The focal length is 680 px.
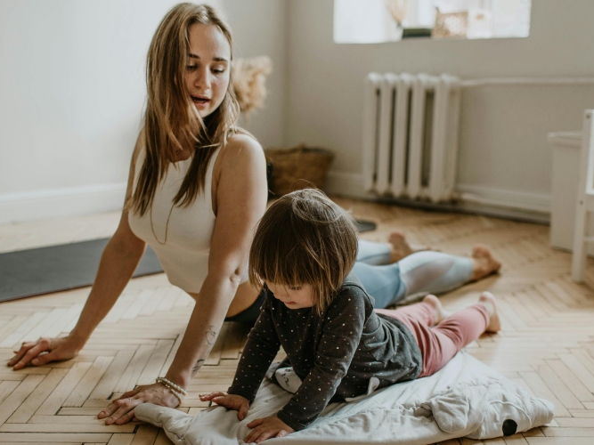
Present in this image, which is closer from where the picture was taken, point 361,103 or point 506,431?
point 506,431

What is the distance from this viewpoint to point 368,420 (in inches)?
55.3

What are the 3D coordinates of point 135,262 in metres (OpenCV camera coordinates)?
(-0.42, 0.11, 1.78)

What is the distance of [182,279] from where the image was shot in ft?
5.92

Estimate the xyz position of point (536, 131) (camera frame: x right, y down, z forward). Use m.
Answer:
(1.26, -0.48, 3.59)

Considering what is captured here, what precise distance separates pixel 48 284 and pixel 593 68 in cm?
267

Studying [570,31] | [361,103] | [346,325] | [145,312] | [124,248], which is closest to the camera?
[346,325]

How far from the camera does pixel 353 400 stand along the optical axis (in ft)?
4.91

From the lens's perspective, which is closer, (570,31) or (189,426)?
(189,426)

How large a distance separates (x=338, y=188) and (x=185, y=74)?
10.2 feet

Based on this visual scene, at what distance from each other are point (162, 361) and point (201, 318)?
0.42 meters

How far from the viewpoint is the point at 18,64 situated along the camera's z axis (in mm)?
3438

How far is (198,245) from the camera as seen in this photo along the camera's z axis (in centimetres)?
167

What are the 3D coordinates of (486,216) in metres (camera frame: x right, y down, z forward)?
(1.08, -0.03, 3.88)

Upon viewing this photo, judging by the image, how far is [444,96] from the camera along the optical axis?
146 inches

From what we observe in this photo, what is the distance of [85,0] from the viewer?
12.0 feet

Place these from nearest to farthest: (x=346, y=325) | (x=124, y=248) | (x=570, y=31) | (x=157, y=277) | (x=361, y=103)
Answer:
(x=346, y=325) < (x=124, y=248) < (x=157, y=277) < (x=570, y=31) < (x=361, y=103)

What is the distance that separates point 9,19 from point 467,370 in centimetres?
286

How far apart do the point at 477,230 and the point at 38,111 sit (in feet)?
7.77

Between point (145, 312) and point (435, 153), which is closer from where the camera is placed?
point (145, 312)

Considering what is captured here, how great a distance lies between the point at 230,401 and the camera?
1.43 metres

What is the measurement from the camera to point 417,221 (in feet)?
12.3

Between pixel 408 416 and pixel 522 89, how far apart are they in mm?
2595
